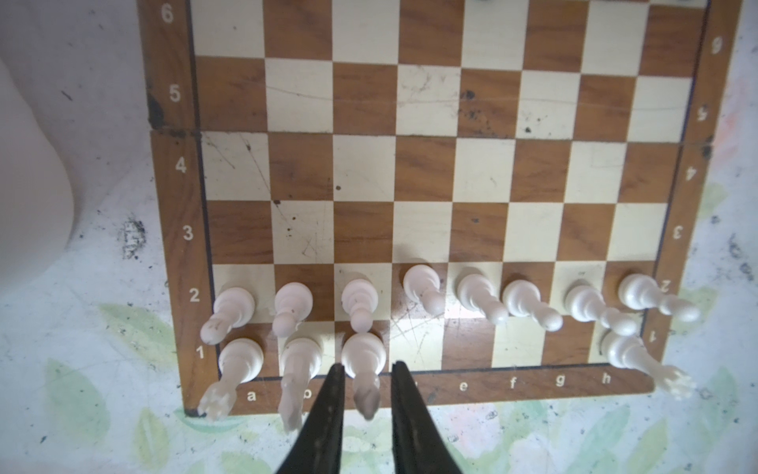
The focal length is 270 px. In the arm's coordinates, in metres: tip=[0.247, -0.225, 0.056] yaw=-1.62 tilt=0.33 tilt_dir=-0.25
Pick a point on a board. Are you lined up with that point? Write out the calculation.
Board: pixel (493, 139)
Spot straight below the gripper: (367, 382)
Gap right in the picture ≈ 0.056 m
Gap up in the picture ≈ 0.083 m
Picture right, in the arm's axes = (cos(yaw), sin(yaw)) = (cos(-1.62), sin(-1.62)) = (-0.049, -0.999)
Picture up, in the arm's axes = (-sin(yaw), cos(yaw)) = (0.999, -0.049)
Move = gap right × picture right + gap up × picture up = 0.056 × (-0.049, -0.999) + 0.083 × (0.999, -0.049) = (0.080, -0.060) m
New position = tip + move = (0.247, -0.225) + (0.080, -0.060) = (0.327, -0.285) m
Length of the move = √(0.080² + (-0.060)²) = 0.100 m
Lined up (within 0.02 m)? 0.100 ≥ 0.02, so no
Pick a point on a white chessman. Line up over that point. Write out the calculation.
White chessman: pixel (241, 359)
Spot straight below the gripper: (367, 382)
Gap right in the picture ≈ -0.051 m
Gap up in the picture ≈ -0.002 m
Picture right, in the arm's axes = (cos(yaw), sin(yaw)) = (cos(-1.62), sin(-1.62)) = (-0.049, -0.999)
Picture up, in the arm's axes = (-sin(yaw), cos(yaw)) = (0.999, -0.049)
Move = gap right × picture right + gap up × picture up = -0.051 × (-0.049, -0.999) + (-0.002) × (0.999, -0.049) = (0.001, 0.051) m
New position = tip + move = (0.247, -0.225) + (0.001, 0.051) = (0.248, -0.174) m
Length of the move = √(0.001² + 0.051²) = 0.051 m
Lined up before moving (within 0.02 m)? 0.051 ≥ 0.02, so no
